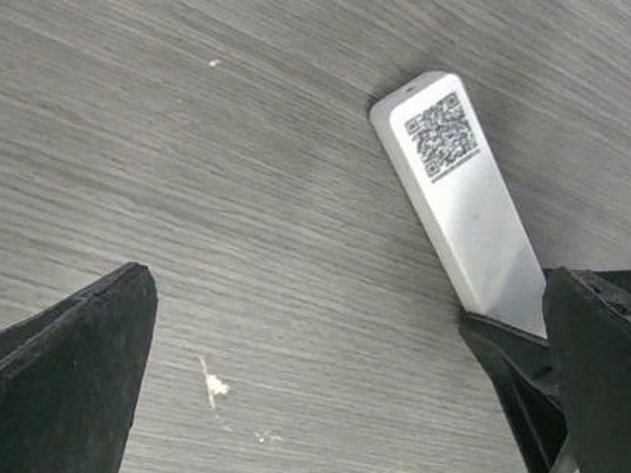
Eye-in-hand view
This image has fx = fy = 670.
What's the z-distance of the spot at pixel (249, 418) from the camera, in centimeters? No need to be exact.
about 29 cm
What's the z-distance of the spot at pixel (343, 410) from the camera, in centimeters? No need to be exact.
about 30 cm
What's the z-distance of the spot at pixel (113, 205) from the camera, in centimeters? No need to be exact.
about 24 cm
